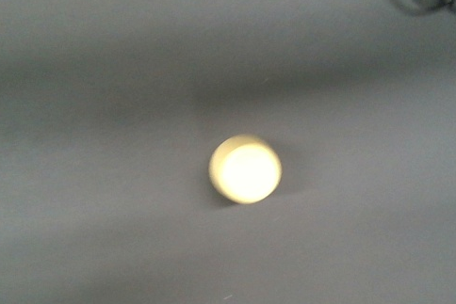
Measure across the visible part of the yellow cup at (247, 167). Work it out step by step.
Actual span ≈ 7.0 cm
Opposite edges: (221, 194), (269, 146)
Span in the image = √((269 − 221)² + (194 − 146)²) = 68 px
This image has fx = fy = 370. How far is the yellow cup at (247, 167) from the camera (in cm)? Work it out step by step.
Distance from the camera = focal length × actual span / span in the image = 370 × 7.0 / 68 = 38.1 cm
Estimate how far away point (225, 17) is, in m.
0.411
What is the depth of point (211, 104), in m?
0.427
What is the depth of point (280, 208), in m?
0.452
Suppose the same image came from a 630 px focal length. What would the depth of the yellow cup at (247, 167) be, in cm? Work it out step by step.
Distance from the camera = focal length × actual span / span in the image = 630 × 7.0 / 68 = 64.9 cm
